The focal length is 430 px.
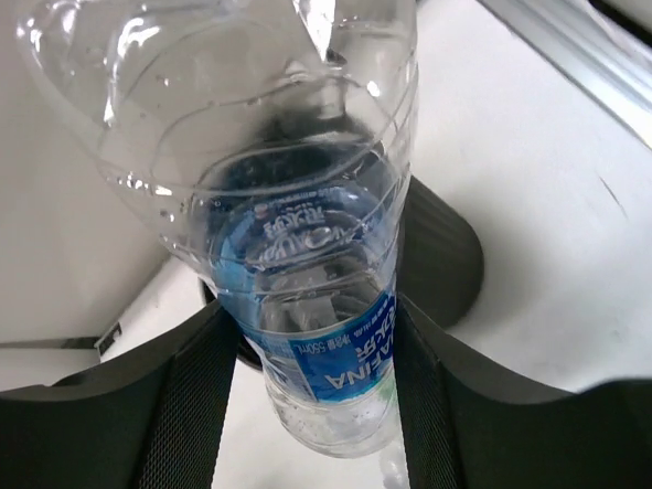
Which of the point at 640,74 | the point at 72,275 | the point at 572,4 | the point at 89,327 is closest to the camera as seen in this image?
the point at 640,74

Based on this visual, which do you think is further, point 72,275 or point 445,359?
point 72,275

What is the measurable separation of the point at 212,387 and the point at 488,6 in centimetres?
65.1

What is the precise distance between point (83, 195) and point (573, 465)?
837 mm

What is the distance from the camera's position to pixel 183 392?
0.307 ft

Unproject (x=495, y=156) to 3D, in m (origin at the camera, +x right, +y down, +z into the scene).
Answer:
(0.217, -0.112, 0.547)

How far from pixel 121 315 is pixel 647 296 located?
1.03 metres

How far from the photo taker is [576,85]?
0.51 metres

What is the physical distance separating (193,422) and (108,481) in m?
0.03

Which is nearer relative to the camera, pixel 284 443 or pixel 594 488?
pixel 594 488

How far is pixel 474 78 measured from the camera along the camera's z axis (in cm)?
58.0

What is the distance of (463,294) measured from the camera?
49.5cm

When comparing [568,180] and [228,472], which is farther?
[228,472]

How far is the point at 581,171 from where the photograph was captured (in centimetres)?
48.3

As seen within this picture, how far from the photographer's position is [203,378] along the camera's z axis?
0.11m

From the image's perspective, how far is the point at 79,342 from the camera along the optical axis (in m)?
1.09

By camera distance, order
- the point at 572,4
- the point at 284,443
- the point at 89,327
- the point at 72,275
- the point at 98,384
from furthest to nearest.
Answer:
the point at 89,327
the point at 72,275
the point at 284,443
the point at 572,4
the point at 98,384

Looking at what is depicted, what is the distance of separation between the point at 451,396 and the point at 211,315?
7.3 centimetres

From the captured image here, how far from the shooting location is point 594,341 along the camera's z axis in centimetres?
45.1

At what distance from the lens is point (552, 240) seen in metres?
0.49

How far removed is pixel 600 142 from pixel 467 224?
0.557ft

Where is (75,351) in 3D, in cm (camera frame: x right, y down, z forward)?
(-62.7, 26.8, 108.0)

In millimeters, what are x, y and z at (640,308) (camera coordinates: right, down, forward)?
(323, 66, 431)
